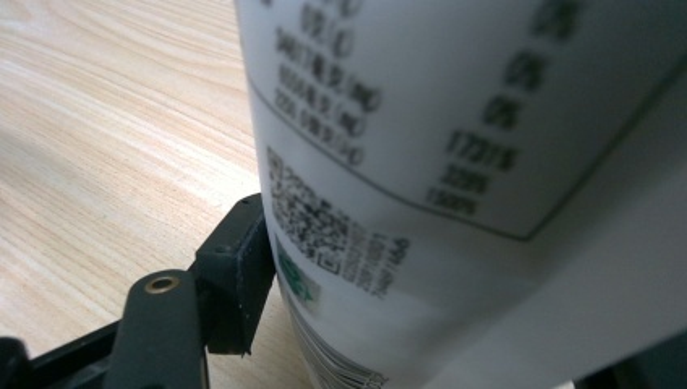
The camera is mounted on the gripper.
> Quick one: depth of pixel (85, 328)? (Unit: cm)
~10.8 centimeters.
> am i right that pixel (67, 326) is further from camera than pixel (52, 359)
Yes.
> Of pixel (156, 91) and pixel (232, 250), which one is farther from the camera?
Pixel (156, 91).
> Is the gap between the camera and pixel (166, 81) smaller than 10 centimeters?
No.
> what depth is pixel (42, 59) at
(Unit: cm)
~19.3 centimeters.
> Let me check the distance from pixel (52, 359) to pixel (166, 81). (Unit: cm)
~15.8 centimeters.
> What is the direct line distance between pixel (85, 328) and pixel (67, 326)? (Unit: cm)
~0.5 centimeters.
> If you stretched a string from pixel (232, 250) straight to pixel (156, 91), how long would it be? (Unit: cm)
~14.3 centimeters.
